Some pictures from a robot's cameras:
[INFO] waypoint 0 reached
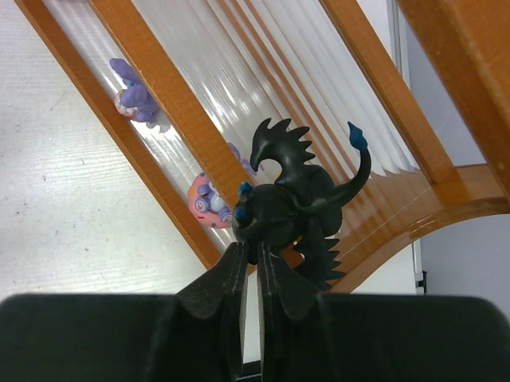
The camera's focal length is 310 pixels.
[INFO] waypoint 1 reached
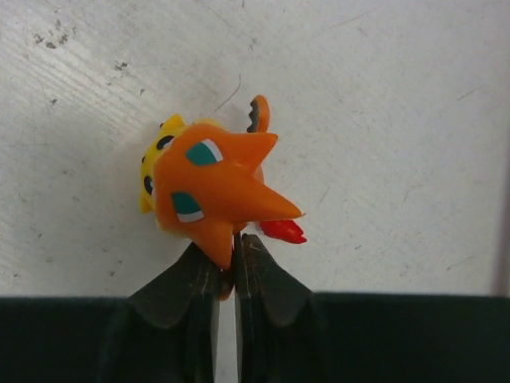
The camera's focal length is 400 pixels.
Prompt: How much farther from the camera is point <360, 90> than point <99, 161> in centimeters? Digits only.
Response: 4.8

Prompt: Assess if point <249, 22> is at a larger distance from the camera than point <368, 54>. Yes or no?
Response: no

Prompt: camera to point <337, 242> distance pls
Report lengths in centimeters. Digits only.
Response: 20.5

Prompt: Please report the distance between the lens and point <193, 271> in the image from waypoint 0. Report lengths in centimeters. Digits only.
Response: 33.5

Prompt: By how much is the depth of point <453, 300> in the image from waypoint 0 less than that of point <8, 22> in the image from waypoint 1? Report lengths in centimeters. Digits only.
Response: 10.0

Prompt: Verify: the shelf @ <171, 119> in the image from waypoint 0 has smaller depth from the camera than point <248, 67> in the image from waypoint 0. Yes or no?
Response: yes

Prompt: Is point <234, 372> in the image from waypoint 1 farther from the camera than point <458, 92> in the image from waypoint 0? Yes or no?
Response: yes

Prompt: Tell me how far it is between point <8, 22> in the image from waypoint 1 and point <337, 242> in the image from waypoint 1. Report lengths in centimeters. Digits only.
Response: 17.2

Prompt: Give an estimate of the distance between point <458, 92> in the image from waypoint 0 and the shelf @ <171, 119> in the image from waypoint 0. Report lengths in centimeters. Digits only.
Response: 14.7

